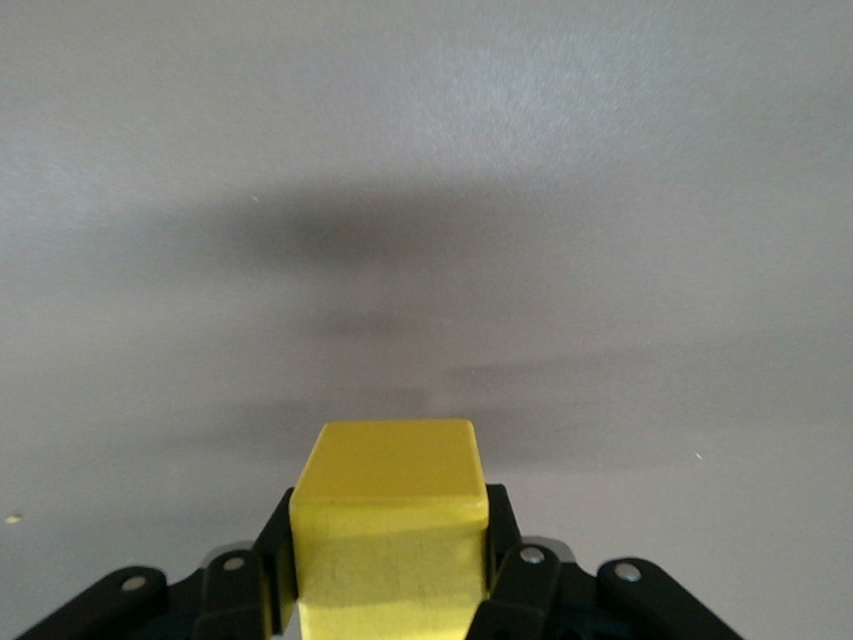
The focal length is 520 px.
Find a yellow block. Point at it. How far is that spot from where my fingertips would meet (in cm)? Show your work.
Where the fingertips would meet: pixel (395, 509), depth ≈ 16.4 cm
Yellow block: pixel (389, 503), depth ≈ 12.9 cm
Ahead = object depth − fingertip depth = 12.9 − 16.4 = -3.5 cm
Right of the fingertips ≈ 0.1 cm
Down from the fingertips ≈ -1.4 cm
Total distance = √(ahead² + right² + down²) = √((-3.5)² + 0.1² + (-1.4)²) = 3.8 cm
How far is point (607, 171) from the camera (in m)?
0.19
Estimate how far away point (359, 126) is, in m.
0.19
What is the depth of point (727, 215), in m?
0.19
